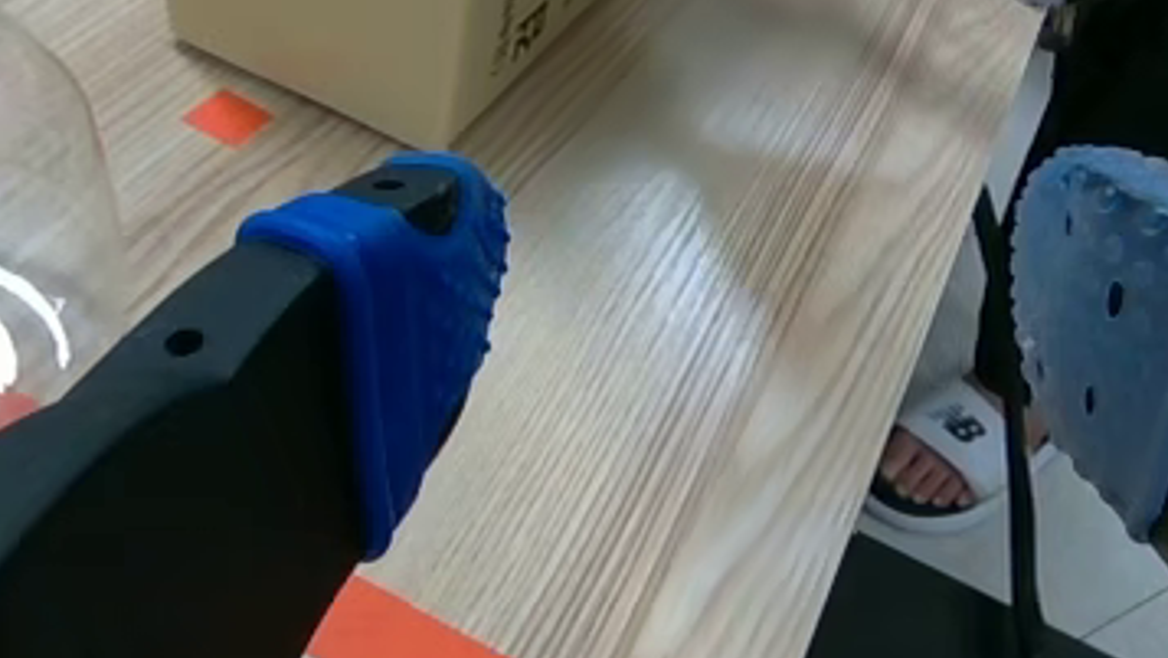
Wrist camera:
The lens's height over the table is 10 inches.
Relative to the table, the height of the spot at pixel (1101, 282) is 7 inches.
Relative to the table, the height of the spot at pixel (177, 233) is 0 inches.
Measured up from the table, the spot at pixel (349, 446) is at 6 inches.
